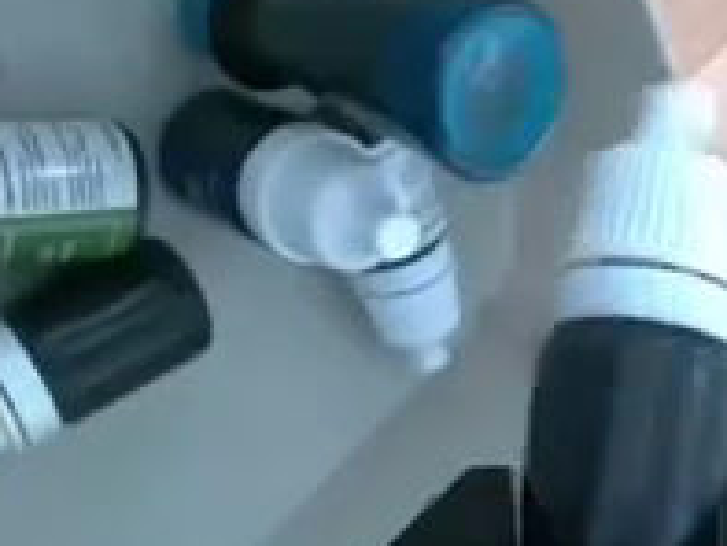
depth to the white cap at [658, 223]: 10.4 centimetres
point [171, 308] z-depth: 17.0 centimetres
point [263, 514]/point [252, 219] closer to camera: point [252, 219]
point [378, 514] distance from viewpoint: 21.7 centimetres
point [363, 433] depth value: 22.5 centimetres
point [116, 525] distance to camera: 19.8 centimetres
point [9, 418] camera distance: 16.4 centimetres
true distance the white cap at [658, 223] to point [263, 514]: 13.0 centimetres
